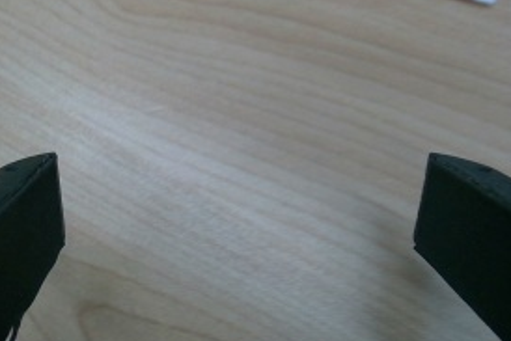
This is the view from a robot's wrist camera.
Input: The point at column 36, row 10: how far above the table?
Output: About 0 mm.
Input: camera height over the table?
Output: About 116 mm.
